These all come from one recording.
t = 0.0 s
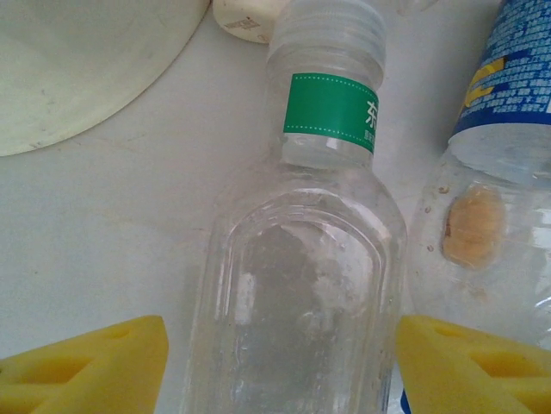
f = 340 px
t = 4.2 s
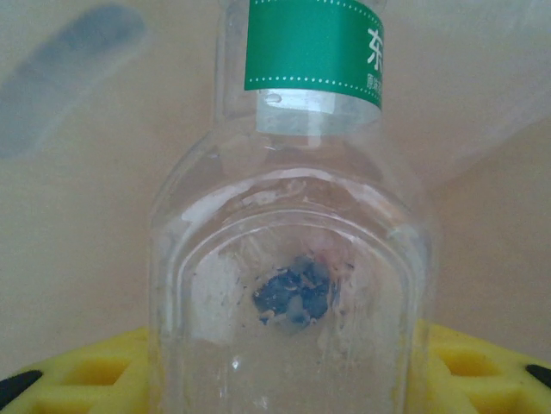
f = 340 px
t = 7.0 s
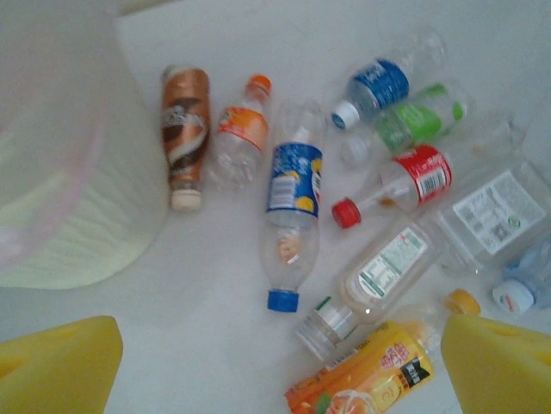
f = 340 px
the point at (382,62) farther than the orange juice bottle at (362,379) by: 11.4 cm.
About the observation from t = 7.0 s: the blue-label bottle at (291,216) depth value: 33.9 cm.
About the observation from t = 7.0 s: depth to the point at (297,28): 49.1 cm.
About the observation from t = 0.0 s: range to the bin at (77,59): 9.7 cm.
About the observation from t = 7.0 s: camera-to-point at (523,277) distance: 34.4 cm.
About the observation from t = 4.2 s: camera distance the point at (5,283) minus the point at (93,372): 8.7 cm.
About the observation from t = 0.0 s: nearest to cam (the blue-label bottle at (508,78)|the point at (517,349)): The point at (517,349).
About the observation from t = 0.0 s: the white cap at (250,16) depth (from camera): 12.5 cm.
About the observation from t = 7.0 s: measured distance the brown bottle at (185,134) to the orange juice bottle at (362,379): 29.7 cm.
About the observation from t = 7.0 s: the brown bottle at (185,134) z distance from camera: 37.0 cm.
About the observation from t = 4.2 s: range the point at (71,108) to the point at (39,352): 11.8 cm.
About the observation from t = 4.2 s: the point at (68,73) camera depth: 14.4 cm.
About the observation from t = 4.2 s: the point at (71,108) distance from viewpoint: 15.4 cm.
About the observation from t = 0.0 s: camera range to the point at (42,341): 13.7 cm.
